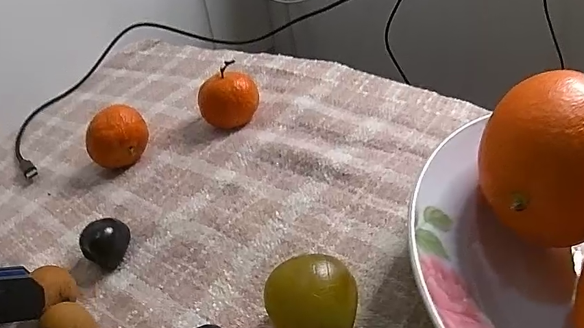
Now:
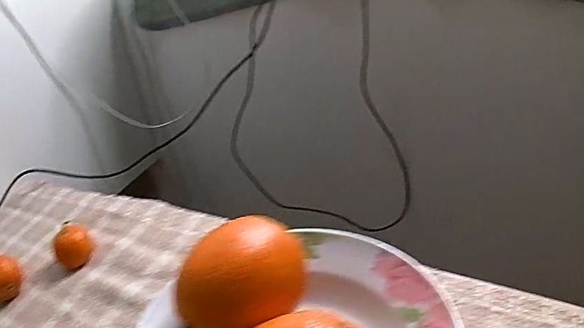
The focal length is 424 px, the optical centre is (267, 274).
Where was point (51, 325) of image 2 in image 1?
[205, 200]
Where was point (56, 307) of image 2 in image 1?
[208, 177]
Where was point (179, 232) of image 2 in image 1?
[381, 98]
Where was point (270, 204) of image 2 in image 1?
hidden
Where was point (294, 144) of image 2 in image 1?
[448, 42]
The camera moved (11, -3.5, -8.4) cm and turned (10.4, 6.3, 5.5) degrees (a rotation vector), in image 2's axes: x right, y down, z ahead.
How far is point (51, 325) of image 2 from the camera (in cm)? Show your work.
In image 1: (205, 200)
Lens distortion: too large to triangulate
Depth ≈ 29.5 cm
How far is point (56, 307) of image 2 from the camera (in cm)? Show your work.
In image 1: (208, 177)
Lens distortion: too large to triangulate
Depth ≈ 30.8 cm
